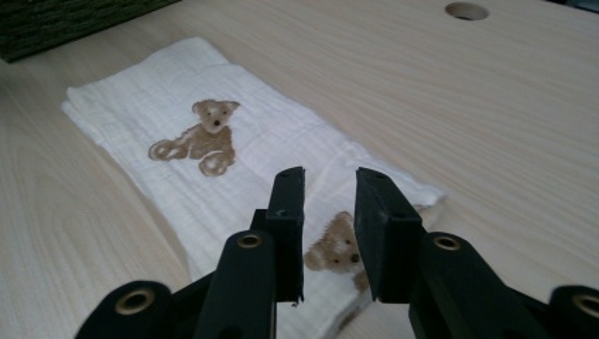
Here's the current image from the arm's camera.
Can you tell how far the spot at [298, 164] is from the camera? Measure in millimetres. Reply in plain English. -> About 221 mm from the camera.
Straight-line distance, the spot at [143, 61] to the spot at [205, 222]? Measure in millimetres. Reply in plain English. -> Roughly 210 mm.
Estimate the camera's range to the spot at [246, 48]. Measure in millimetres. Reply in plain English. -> Estimated at 317 mm.
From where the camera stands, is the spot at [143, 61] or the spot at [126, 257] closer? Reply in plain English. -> The spot at [126, 257], it seems.
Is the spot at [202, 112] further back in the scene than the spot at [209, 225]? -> yes
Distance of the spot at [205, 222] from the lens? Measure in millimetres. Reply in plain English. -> The spot at [205, 222] sits about 195 mm away.
